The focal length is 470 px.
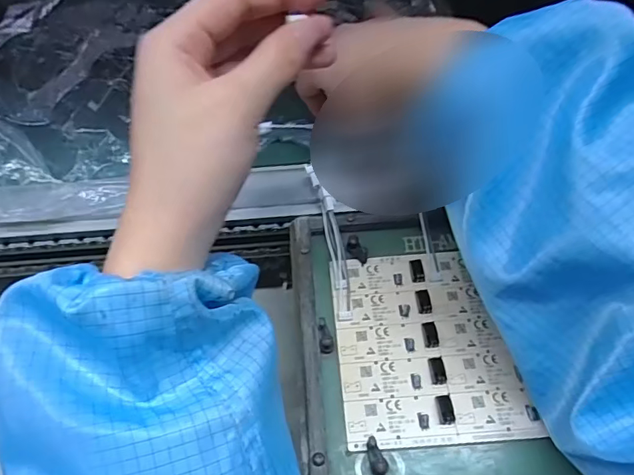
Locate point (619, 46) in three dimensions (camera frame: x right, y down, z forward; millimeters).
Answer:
(130, -81, 213)

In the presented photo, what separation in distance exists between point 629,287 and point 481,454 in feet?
0.415

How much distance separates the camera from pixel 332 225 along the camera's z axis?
341 millimetres

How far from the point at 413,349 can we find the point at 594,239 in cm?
13.3

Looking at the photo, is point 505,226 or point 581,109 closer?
point 581,109

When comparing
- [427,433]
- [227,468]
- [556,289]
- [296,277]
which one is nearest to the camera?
[227,468]

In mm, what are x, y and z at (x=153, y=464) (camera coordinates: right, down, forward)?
(-59, 81, 163)

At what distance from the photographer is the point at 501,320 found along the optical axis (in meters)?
0.252

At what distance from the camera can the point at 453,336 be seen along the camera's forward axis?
30.5 centimetres

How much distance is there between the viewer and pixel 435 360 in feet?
0.969

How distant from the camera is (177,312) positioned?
0.174 metres

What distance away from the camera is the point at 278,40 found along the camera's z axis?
211 millimetres

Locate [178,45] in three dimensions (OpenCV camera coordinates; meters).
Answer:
(-0.058, -0.079, 0.202)

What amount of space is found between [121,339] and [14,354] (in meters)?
0.041

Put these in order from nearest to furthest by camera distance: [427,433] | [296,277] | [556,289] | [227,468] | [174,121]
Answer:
[227,468] → [174,121] → [556,289] → [427,433] → [296,277]

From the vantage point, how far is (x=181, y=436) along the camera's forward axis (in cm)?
17.0

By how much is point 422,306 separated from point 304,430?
0.370ft

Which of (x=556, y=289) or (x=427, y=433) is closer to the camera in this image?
(x=556, y=289)

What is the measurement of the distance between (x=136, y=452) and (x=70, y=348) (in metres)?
0.049

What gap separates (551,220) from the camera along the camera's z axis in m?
0.219

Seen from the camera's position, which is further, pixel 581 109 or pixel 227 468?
pixel 581 109

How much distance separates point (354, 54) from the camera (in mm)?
300

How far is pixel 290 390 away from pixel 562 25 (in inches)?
9.09
